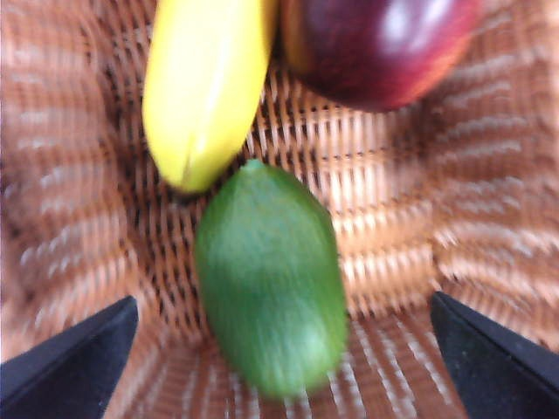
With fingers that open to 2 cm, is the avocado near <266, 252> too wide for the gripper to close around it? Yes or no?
Yes.
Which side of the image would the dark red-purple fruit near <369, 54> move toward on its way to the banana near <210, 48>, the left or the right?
Left.
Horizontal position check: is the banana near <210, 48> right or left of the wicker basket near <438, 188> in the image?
Left.
